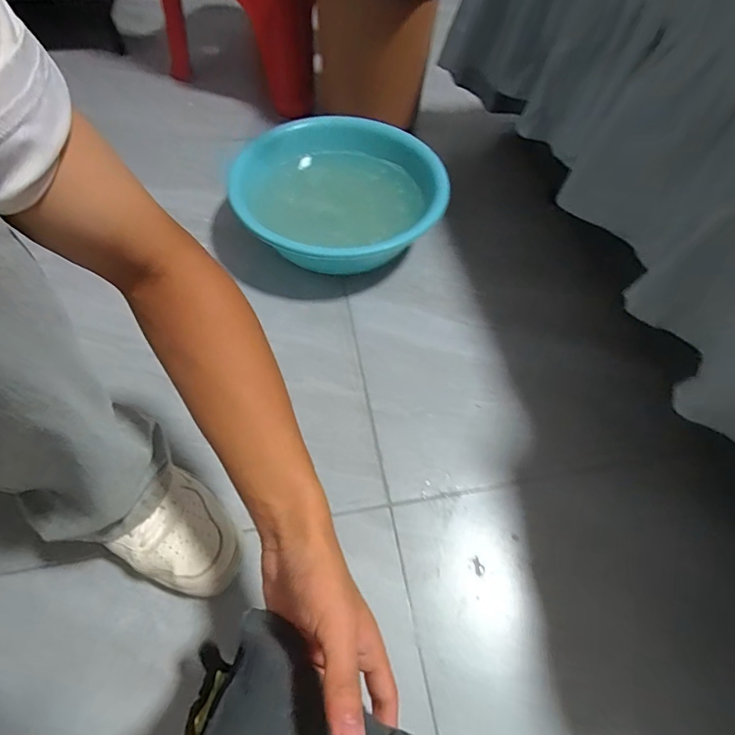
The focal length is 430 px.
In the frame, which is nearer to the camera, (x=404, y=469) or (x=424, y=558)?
(x=424, y=558)

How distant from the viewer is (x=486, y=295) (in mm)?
713

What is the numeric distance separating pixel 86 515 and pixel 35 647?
203mm

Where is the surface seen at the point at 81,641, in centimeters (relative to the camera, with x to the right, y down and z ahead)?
(-29.8, 28.6, 44.8)

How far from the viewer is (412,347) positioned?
0.67 metres

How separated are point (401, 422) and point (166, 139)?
0.83 m

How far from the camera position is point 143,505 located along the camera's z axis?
0.44m

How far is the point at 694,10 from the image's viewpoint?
434 mm

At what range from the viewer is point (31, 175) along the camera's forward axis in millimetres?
227

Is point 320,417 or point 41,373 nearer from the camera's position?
point 41,373

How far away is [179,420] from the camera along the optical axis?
58.9 centimetres

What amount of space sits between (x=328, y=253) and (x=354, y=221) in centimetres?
12.5

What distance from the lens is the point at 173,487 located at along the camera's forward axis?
484mm

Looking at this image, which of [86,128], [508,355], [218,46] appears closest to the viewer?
[86,128]

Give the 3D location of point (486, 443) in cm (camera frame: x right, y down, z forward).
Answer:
(16.2, 10.3, 58.5)

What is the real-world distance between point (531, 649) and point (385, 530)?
196 mm

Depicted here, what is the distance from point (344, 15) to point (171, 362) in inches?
31.74

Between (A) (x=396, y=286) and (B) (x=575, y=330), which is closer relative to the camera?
(B) (x=575, y=330)

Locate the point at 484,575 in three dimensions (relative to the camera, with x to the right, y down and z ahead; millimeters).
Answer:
(136, 241, 499)

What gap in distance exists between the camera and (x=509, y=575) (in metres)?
0.50

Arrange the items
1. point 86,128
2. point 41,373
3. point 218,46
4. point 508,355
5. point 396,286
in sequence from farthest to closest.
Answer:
point 218,46 > point 396,286 > point 508,355 > point 86,128 > point 41,373

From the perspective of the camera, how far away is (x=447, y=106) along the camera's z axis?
1021 mm

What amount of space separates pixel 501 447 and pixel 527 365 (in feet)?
0.47
